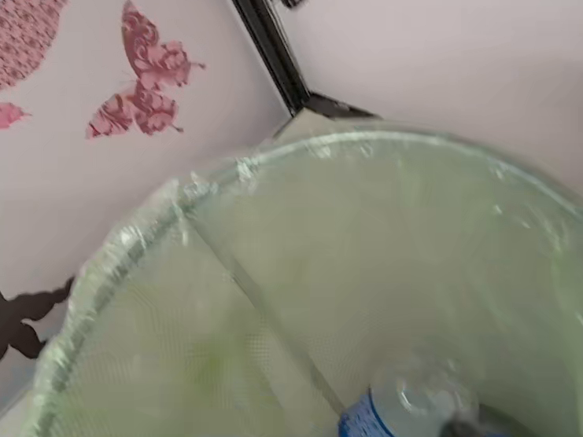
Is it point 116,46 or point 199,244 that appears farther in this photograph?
point 116,46

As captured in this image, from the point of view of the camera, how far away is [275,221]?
1.052 ft

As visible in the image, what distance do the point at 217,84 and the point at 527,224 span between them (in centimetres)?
57.2

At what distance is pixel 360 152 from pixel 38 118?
0.473 meters

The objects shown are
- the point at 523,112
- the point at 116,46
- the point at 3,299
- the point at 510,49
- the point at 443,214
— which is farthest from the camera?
the point at 3,299

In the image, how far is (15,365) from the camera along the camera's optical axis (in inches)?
28.42

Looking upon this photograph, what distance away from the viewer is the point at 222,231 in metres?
0.318

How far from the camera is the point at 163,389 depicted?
1.058ft

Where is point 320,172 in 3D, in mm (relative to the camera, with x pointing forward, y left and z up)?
(302, -14, 26)

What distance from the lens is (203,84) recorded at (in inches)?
28.64

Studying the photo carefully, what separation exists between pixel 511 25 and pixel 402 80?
6.66 inches

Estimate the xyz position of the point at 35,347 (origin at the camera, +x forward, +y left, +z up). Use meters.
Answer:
(0.730, 0.365, -0.169)

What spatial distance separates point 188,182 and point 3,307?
0.511 m

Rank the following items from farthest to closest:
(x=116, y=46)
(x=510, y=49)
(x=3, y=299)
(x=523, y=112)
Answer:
(x=3, y=299) → (x=116, y=46) → (x=523, y=112) → (x=510, y=49)

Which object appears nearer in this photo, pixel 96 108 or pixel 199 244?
pixel 199 244

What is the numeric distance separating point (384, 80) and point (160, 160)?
31.8 centimetres

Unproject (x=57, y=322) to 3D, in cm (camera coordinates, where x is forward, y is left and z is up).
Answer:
(73.5, 33.7, -13.7)

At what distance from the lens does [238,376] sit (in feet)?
1.212

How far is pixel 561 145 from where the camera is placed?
1.738 feet

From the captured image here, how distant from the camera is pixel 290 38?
73.3cm

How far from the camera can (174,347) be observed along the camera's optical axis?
1.078ft

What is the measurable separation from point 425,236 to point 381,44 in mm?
363

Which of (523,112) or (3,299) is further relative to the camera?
(3,299)
